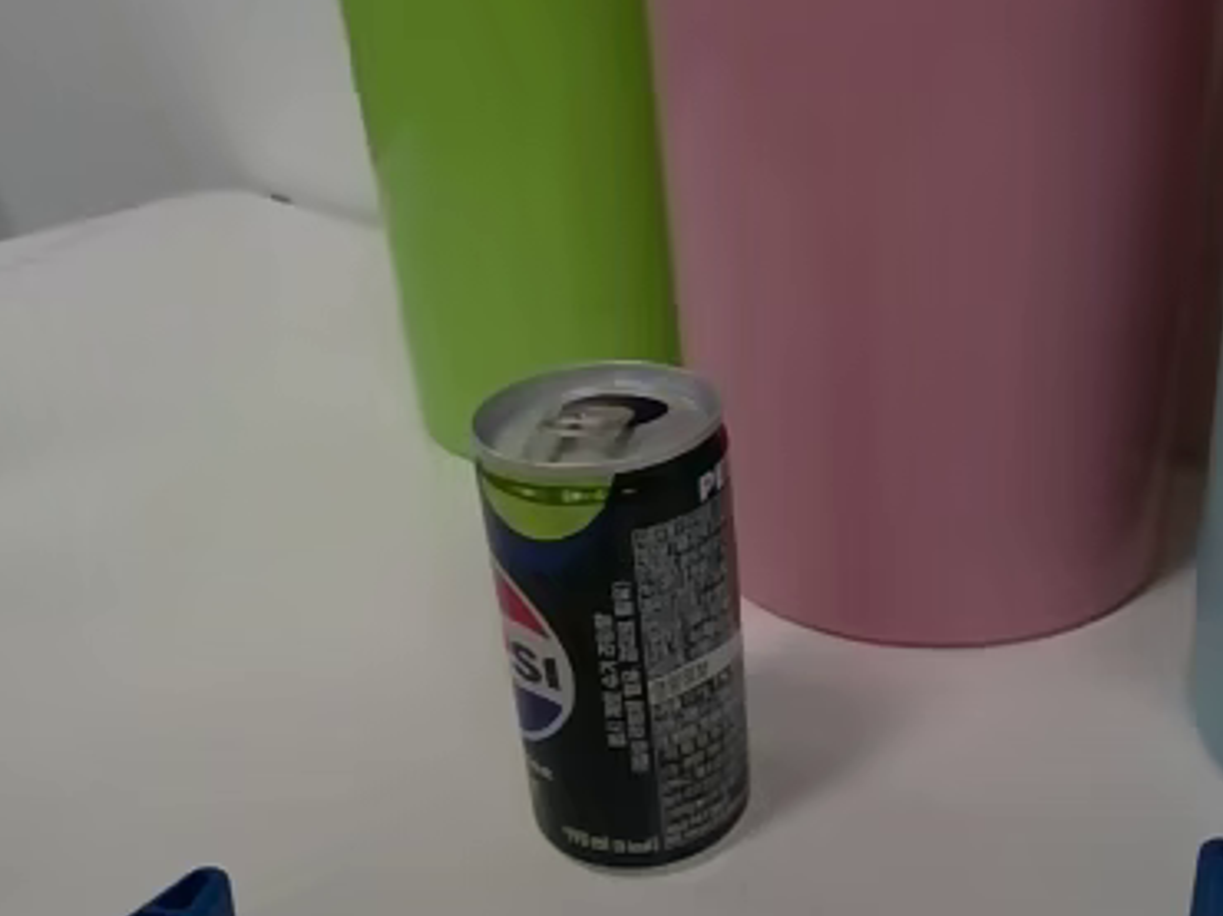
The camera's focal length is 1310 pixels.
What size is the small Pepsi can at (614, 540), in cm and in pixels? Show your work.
Physical size ≈ 11.2 cm
Opposite edges: (587, 364), (666, 864)
Size in the image = √((666 − 587)² + (864 − 364)²) = 506 px
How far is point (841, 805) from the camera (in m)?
0.309
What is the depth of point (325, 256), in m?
0.752
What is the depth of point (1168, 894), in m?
0.278
